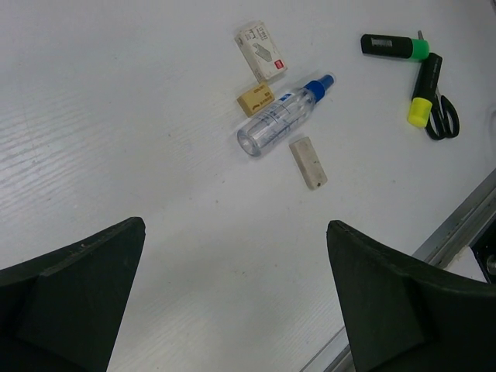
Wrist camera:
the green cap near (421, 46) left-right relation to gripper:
right
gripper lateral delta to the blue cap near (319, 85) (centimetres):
right: 8.2
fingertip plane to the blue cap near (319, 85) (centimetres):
20.3
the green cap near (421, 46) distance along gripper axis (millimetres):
319
